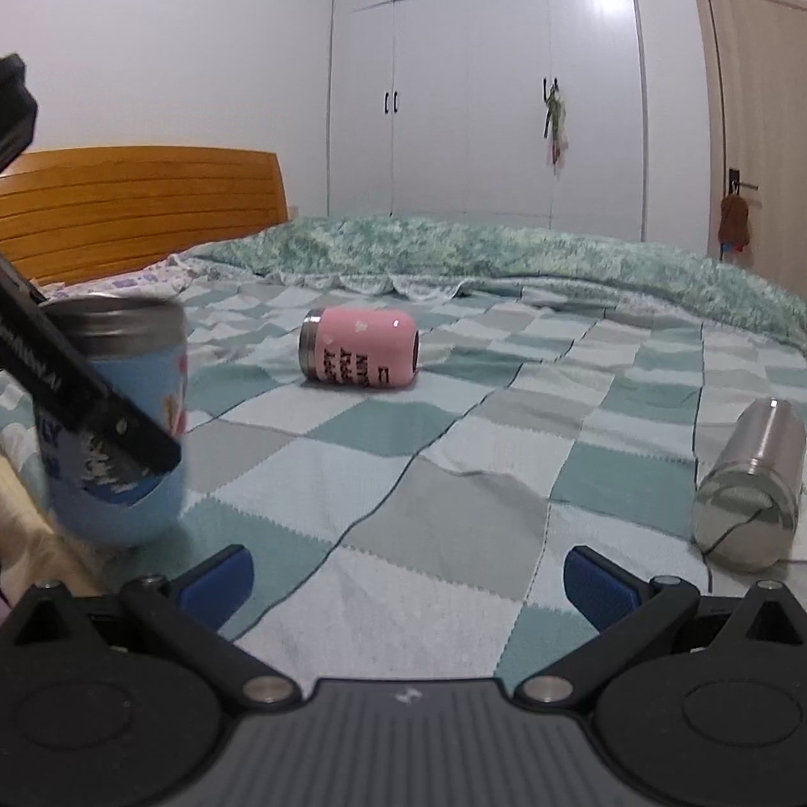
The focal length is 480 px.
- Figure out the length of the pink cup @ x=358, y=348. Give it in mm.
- Approx. 124 mm
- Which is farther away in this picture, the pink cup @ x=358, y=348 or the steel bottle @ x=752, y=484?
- The pink cup
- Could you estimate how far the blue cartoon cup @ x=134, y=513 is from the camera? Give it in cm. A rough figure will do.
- Approx. 18 cm
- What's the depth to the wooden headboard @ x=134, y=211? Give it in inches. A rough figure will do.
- Approx. 56 in
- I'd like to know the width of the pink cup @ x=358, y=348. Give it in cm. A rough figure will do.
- Approx. 8 cm
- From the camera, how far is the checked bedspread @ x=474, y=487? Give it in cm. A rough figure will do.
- Approx. 29 cm
